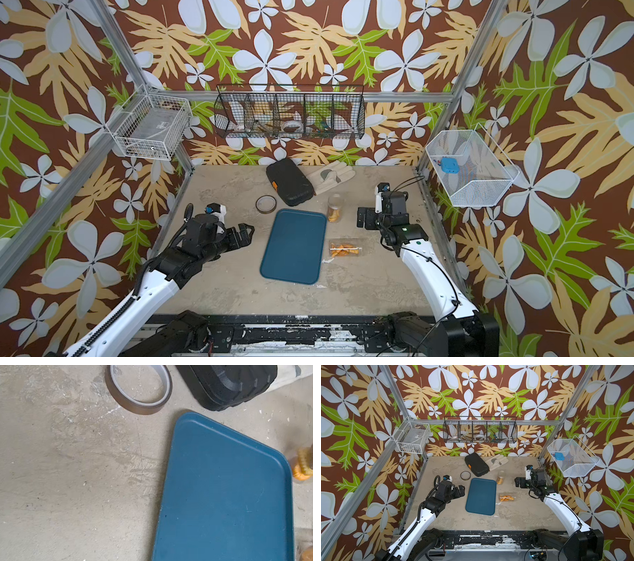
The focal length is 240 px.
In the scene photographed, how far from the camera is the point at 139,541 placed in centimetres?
27.2

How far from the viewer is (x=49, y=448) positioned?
269 millimetres

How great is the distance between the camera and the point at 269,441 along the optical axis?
409mm

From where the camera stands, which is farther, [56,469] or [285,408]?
[285,408]

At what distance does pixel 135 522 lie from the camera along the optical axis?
0.909ft

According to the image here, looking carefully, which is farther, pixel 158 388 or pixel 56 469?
pixel 158 388

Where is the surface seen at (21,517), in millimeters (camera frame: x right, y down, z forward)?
(-130, 51, 240)

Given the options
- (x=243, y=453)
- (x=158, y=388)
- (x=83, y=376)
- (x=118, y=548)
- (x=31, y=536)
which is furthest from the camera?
(x=243, y=453)

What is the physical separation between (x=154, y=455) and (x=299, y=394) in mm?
371

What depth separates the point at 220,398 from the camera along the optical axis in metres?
0.333

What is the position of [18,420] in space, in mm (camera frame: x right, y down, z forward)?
(-145, -41, 267)

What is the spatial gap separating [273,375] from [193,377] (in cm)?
12.6

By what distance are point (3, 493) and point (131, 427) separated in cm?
15.4

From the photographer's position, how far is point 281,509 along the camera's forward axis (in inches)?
14.35

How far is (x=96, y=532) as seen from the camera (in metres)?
0.259

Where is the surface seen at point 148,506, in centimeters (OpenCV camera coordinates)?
(-0.9, 5.0, 28.9)

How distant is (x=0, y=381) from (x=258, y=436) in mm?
367

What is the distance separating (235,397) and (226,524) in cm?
16.8

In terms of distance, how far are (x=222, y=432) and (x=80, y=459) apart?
210 mm

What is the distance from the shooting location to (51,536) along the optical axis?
24.4 centimetres

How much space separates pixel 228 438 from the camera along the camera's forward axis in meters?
0.367

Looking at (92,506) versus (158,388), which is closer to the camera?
(92,506)

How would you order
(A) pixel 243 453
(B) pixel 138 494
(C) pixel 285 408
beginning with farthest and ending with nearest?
(C) pixel 285 408
(A) pixel 243 453
(B) pixel 138 494
